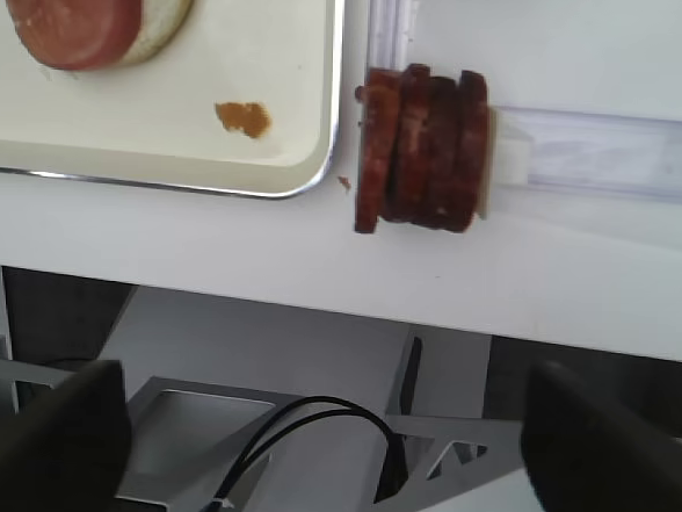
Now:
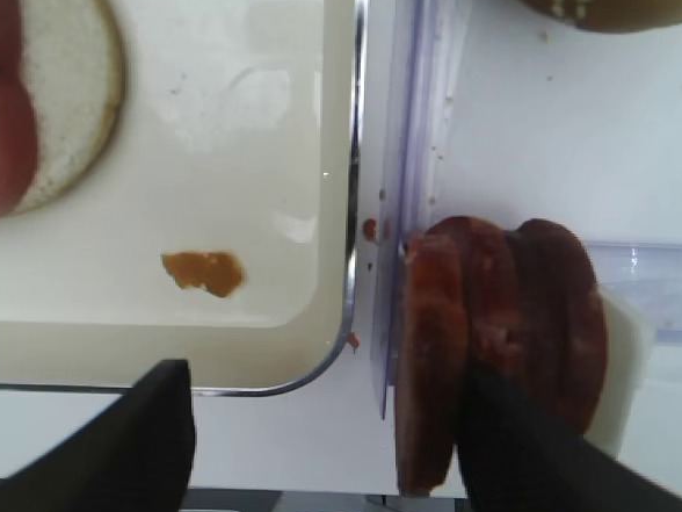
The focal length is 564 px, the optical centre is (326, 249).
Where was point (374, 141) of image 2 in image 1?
[364, 24]
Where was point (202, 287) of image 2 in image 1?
[240, 129]
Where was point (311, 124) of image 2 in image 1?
[320, 9]
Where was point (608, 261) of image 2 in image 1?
[533, 125]
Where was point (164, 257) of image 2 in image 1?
[216, 105]
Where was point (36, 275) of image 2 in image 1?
[132, 115]
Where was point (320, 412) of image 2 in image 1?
[319, 238]
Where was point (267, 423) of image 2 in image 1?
[280, 243]
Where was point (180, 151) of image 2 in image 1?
[232, 27]
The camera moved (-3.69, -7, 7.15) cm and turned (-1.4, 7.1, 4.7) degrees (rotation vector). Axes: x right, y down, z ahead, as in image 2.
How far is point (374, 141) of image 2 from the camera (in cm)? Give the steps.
Match in image 1: (364, 24)
Lens distortion: small
With the camera's turn undone = (364, 24) rotated by (1.4, -7.1, -4.7) degrees = (275, 8)
Shift in y = 8 - 141 = -133 px
Pixels from centre = 8 - 249 = -241 px
Depth = (focal length * move down - pixels from centre * move ahead) / shift = (564 * (-7) - (-241) * 7.15) / (-133) = (-3948 - (-1723.15)) / (-133) = -2224.85 / (-133) = 16.7 cm
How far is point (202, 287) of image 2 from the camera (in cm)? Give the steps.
Match in image 1: (240, 129)
Lens distortion: small
With the camera's turn undone = (240, 129) rotated by (1.4, -7.1, -4.7) degrees = (156, 122)
Shift in y = 122 - 287 = -165 px
Pixels from centre = 122 - 249 = -127 px
Depth = (focal length * move down - pixels from centre * move ahead) / shift = (564 * (-7) - (-127) * 7.15) / (-165) = (-3948 - (-908.05)) / (-165) = -3039.95 / (-165) = 18.4 cm
